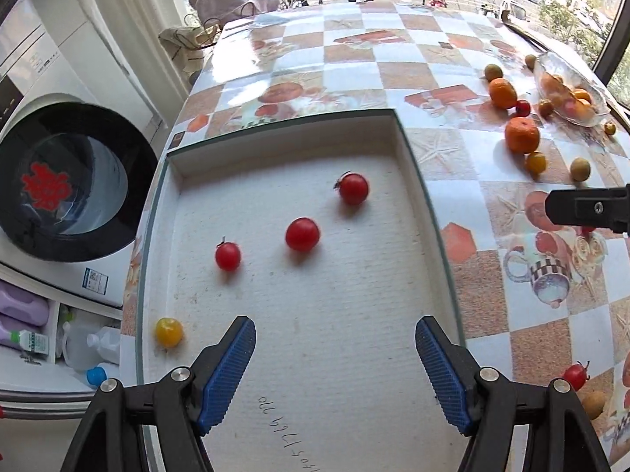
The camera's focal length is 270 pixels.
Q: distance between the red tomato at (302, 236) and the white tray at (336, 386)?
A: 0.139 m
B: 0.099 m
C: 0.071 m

B

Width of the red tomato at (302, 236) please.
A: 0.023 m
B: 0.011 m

A

